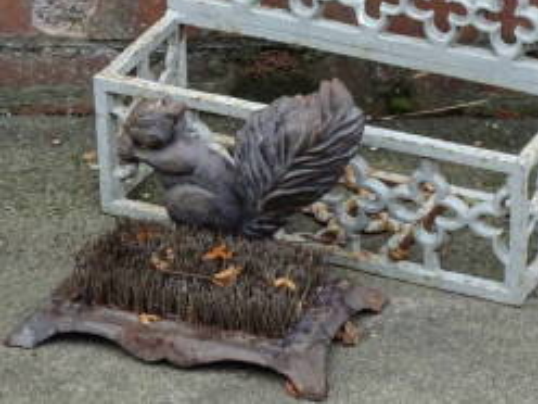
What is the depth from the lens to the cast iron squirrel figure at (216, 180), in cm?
379.9
